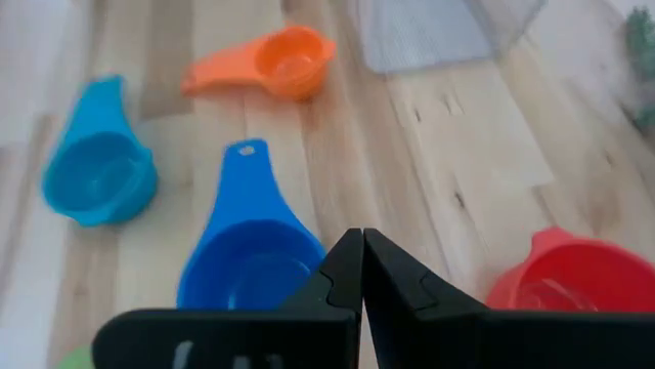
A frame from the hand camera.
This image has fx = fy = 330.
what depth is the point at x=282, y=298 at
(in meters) 0.207 m
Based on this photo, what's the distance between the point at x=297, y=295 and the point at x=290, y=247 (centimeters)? 14.3 cm
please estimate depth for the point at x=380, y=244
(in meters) 0.090 m
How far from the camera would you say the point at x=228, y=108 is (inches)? 11.0 in
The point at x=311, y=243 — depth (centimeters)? 17.8 cm
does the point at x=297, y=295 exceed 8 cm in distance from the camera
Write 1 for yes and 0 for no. 0
